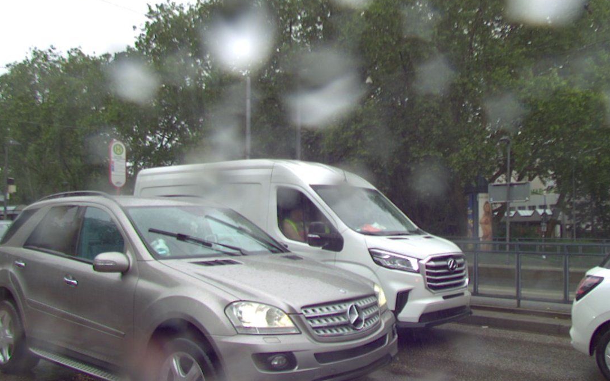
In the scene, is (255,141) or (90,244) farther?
(255,141)

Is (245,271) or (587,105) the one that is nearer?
(245,271)

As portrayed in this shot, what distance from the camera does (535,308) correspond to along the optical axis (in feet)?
27.7

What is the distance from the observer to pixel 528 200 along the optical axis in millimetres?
20026

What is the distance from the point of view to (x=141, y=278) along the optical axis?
4.24m

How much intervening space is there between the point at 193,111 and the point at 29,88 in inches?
973

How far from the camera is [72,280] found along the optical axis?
475 cm

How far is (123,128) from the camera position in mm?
43382

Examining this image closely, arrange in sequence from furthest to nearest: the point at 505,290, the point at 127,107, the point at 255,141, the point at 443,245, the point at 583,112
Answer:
the point at 127,107 > the point at 255,141 > the point at 583,112 > the point at 505,290 > the point at 443,245

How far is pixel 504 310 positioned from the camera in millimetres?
8578

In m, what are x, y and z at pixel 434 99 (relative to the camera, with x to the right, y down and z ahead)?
(7.86, -5.34, 34.43)

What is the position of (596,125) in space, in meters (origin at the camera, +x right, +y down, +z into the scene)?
(15.82, -3.44, 30.77)

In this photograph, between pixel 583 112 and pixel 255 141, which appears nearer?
pixel 583 112

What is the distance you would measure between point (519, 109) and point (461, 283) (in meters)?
33.4

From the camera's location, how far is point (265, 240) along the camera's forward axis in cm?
560

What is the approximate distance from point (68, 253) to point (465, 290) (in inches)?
184

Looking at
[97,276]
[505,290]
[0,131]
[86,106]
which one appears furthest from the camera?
[0,131]

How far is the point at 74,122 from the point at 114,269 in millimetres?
55287

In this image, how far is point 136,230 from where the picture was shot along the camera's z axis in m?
4.37

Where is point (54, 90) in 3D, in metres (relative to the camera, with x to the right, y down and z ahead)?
(-26.84, -10.41, 60.81)

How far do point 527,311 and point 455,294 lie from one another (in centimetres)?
219

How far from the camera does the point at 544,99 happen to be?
3007 centimetres

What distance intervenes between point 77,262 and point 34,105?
58.2 metres
